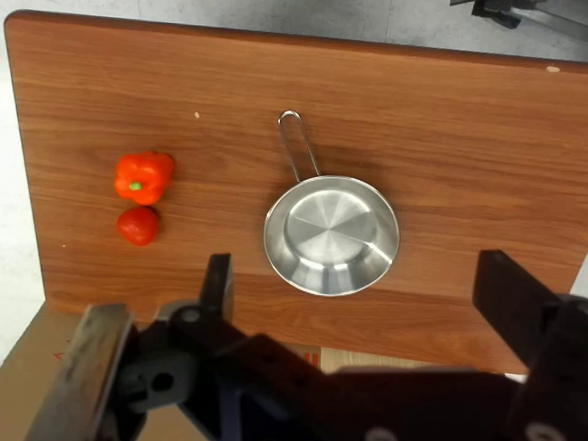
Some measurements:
depth of the pan at (330, 235)
[mm] about 472 mm
please estimate depth for pixel (187, 388)
[mm] about 113 mm
Distance to pixel (36, 274) exceeds distance to the table at (465, 153) by how much? [mm] about 1002 mm
Can you tell how far pixel (191, 221) is from the camera? [mm] about 484 mm
